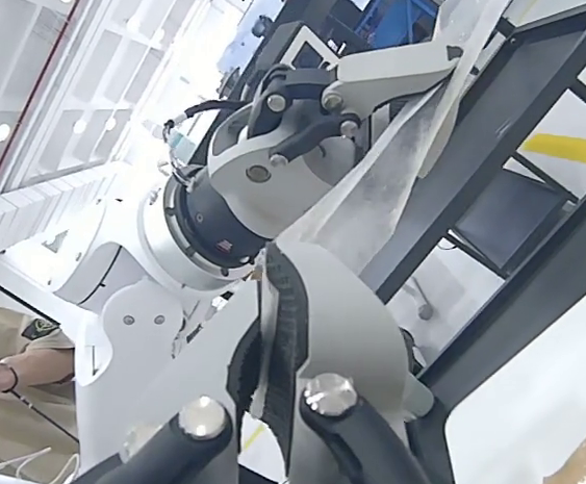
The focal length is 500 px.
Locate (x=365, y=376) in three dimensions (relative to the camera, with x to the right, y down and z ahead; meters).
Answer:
(0.013, 0.026, 0.093)

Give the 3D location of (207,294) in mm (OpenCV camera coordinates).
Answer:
(-54, 35, 300)

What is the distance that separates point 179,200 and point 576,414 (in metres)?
0.452

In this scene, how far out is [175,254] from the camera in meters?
0.277

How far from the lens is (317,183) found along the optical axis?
0.771 feet

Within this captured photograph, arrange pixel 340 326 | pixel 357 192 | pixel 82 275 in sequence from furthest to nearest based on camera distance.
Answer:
pixel 82 275, pixel 357 192, pixel 340 326

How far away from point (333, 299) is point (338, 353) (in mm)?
11

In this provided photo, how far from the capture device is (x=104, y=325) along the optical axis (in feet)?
0.997

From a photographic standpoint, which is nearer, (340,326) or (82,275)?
(340,326)

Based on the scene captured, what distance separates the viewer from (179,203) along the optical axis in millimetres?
273

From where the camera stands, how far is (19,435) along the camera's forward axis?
0.815 meters

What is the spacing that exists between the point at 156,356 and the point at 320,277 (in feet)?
0.773

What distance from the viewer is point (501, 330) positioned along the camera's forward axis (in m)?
1.051

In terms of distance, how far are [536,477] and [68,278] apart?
0.470m

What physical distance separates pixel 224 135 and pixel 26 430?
801 millimetres

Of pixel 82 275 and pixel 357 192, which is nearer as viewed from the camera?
pixel 357 192

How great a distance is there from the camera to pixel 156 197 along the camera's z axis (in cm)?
28.6

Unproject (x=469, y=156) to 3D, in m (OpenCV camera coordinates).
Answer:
(0.255, -0.118, 0.753)

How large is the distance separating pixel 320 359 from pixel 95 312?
271 millimetres

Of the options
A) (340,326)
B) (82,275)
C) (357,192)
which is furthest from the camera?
(82,275)

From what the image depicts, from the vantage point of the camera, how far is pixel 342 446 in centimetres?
7.7

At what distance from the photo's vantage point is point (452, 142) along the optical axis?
0.893 metres
